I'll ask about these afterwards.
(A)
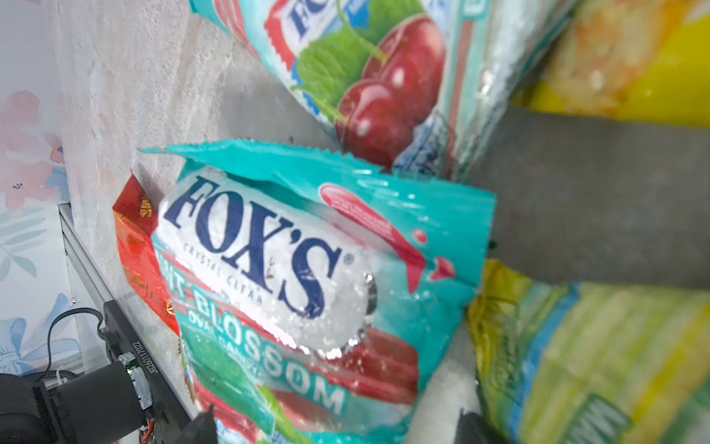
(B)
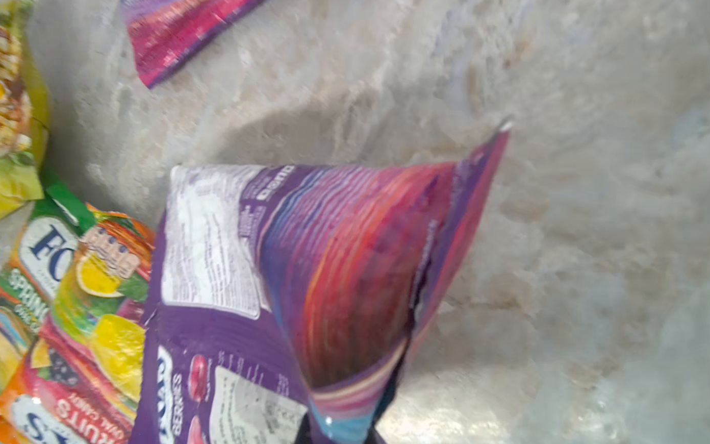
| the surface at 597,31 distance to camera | 143 mm |
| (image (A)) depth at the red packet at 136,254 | 217 mm |
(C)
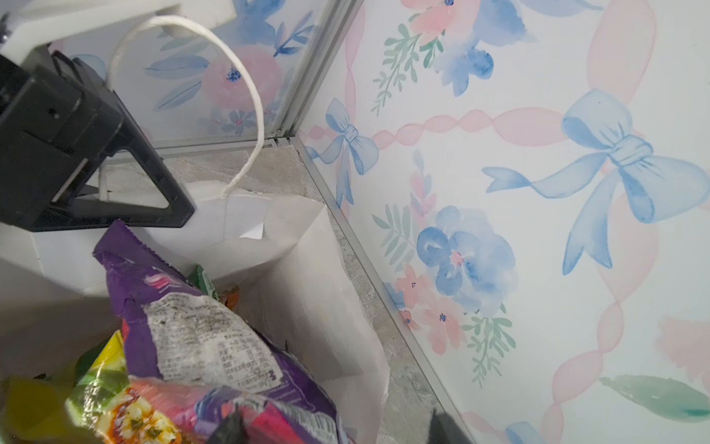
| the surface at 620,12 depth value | 353 mm |
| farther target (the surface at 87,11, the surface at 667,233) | The surface at 667,233 |
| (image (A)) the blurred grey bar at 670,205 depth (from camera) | 69 mm |
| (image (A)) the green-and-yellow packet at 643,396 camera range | 53 mm |
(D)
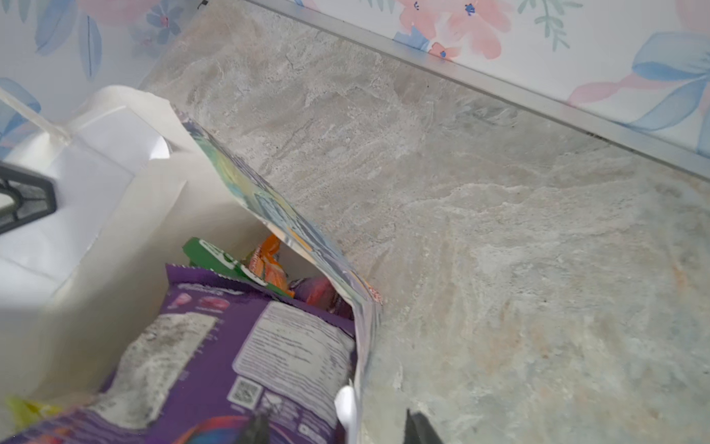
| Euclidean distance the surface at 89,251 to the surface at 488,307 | 338 mm |
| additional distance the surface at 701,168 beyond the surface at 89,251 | 192 mm |
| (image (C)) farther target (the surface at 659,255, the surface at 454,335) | The surface at 454,335 |
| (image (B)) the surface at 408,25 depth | 167 mm |
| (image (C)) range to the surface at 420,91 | 510 mm |
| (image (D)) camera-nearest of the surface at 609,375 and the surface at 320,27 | The surface at 609,375 |
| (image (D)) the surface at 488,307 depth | 354 mm |
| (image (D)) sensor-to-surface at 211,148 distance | 156 mm |
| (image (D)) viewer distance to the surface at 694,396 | 308 mm |
